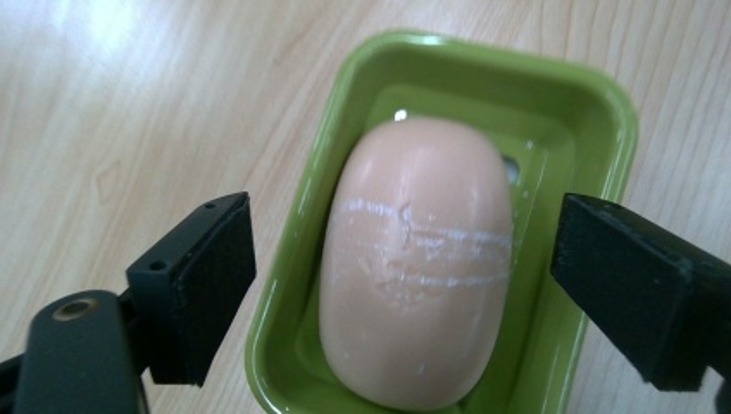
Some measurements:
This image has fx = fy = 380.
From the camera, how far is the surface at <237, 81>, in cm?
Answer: 17.0 centimetres
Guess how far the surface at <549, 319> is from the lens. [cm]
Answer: 11.0 centimetres
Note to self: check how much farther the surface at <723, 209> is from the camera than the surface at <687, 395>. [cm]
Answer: 2.1 centimetres
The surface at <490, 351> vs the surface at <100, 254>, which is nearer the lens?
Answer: The surface at <490, 351>
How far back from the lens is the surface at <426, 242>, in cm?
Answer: 10.7 centimetres
